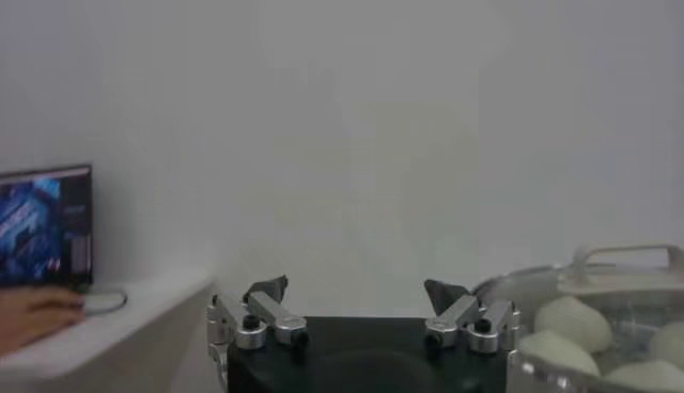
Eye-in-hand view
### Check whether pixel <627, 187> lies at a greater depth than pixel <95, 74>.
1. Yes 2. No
2. No

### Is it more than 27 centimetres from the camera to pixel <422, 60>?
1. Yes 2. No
1. Yes

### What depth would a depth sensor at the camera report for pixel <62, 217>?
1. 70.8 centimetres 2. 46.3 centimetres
1. 70.8 centimetres

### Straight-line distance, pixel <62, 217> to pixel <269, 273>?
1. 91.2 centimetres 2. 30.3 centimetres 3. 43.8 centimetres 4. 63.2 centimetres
3. 43.8 centimetres

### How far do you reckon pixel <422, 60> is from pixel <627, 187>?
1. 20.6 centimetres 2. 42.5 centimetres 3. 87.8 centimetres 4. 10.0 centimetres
2. 42.5 centimetres

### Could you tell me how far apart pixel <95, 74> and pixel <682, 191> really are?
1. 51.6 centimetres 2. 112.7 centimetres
2. 112.7 centimetres

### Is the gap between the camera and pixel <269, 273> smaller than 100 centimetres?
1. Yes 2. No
1. Yes

